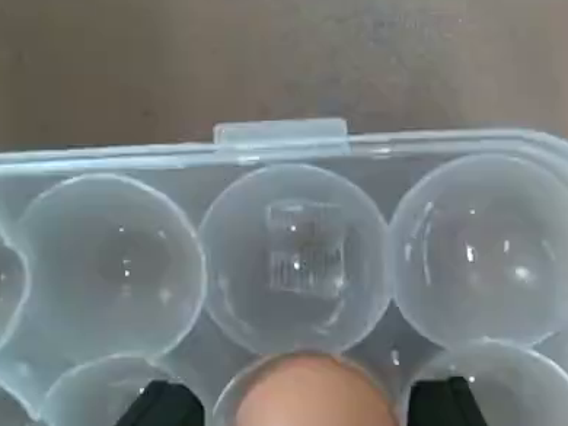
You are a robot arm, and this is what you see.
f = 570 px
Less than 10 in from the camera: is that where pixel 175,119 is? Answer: Yes
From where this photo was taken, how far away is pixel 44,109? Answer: 172 mm
